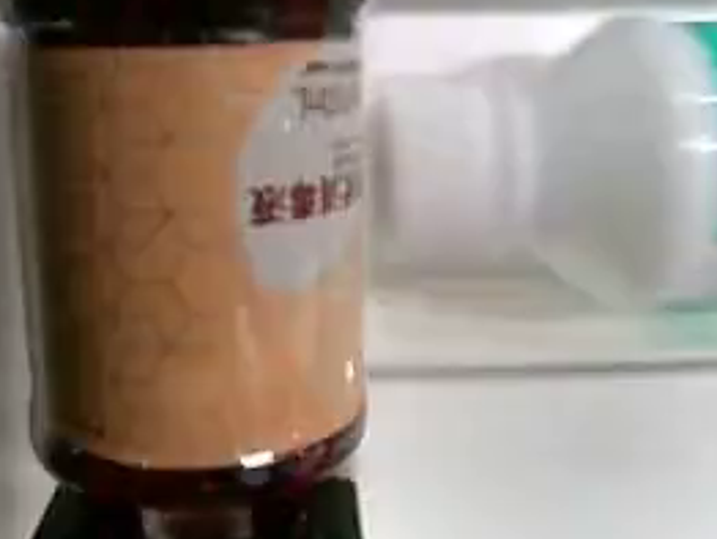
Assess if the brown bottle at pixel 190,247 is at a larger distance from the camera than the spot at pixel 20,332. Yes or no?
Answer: No
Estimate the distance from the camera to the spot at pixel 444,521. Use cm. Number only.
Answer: 21.3
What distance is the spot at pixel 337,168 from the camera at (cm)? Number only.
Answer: 12.0
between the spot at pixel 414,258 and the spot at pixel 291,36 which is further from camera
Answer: spot at pixel 414,258
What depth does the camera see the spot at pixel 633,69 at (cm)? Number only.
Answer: 15.2
